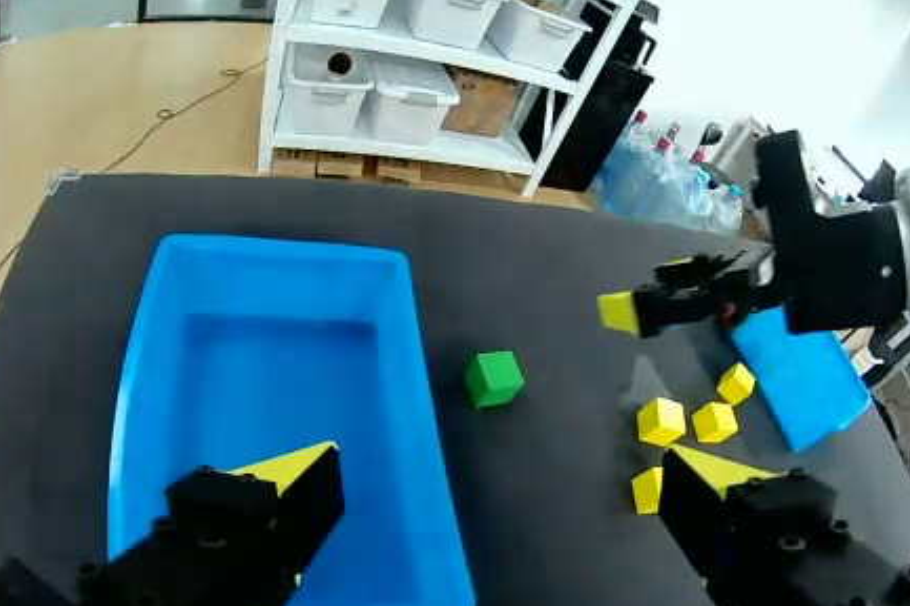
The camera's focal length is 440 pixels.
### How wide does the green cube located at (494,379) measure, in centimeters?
4.2 centimeters

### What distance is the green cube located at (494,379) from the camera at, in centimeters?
31.2 centimeters

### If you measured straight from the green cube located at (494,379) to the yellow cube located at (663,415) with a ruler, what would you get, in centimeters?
15.1 centimeters

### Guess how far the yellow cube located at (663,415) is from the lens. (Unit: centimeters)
34.5 centimeters

